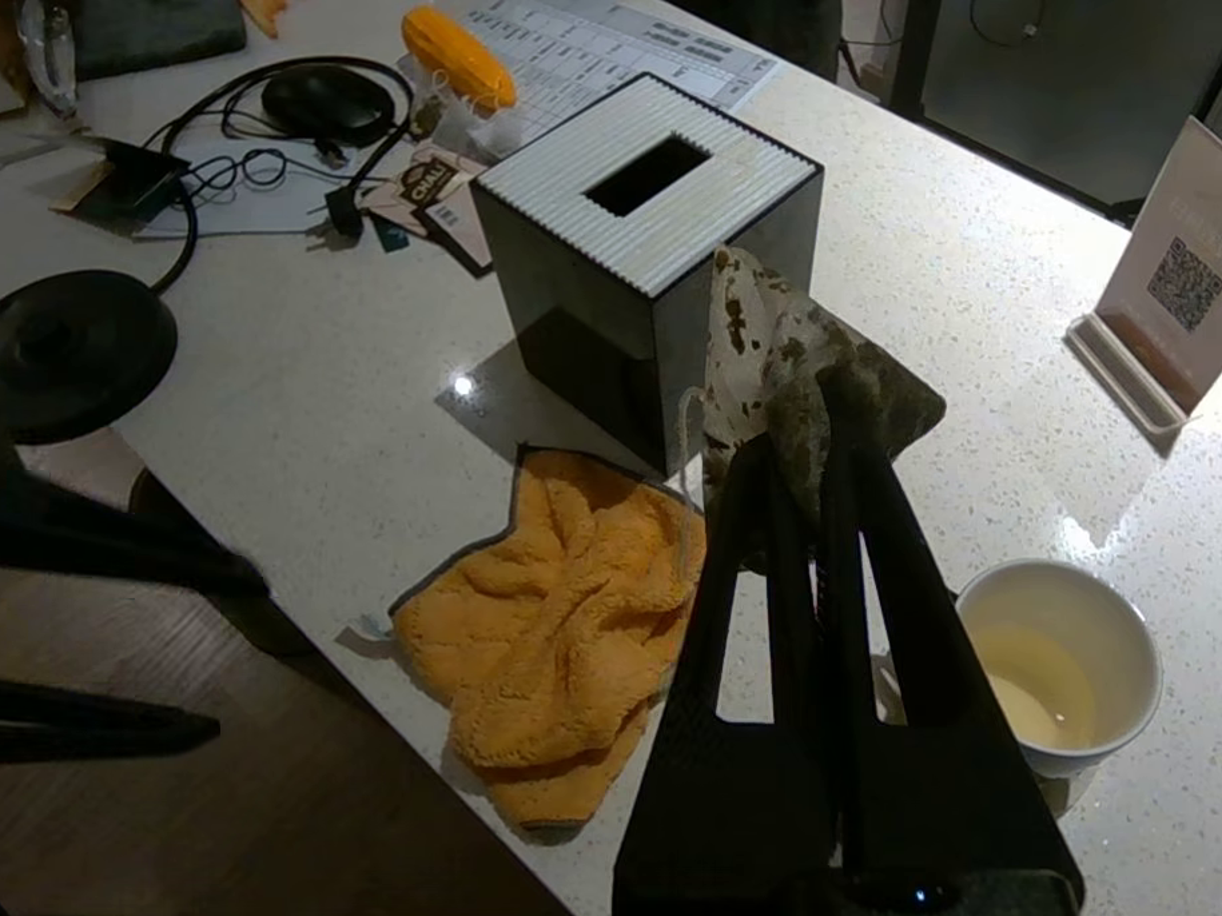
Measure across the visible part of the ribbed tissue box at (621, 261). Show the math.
Actual span ≈ 20.0 cm
Edges: (539, 379), (725, 115)
Span in the image = √((725 − 539)² + (379 − 115)²) = 323 px
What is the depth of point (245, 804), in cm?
124.1
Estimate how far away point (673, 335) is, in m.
0.44
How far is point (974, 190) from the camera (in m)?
0.68
